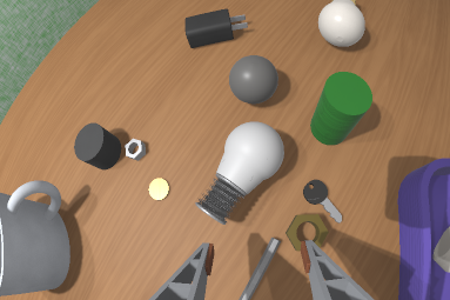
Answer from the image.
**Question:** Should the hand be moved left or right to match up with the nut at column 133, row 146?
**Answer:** left

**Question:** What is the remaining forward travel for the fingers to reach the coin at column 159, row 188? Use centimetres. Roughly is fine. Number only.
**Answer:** 6

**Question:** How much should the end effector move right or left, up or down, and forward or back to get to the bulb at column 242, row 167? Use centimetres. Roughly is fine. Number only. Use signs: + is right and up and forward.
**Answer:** (-1, 3, 4)

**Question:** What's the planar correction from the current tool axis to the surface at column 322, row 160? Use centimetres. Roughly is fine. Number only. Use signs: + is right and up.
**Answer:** (5, 2)

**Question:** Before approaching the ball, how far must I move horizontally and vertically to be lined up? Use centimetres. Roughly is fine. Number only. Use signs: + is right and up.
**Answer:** (0, 8)

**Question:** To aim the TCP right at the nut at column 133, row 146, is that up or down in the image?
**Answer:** up

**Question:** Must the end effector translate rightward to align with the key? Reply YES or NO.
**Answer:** YES

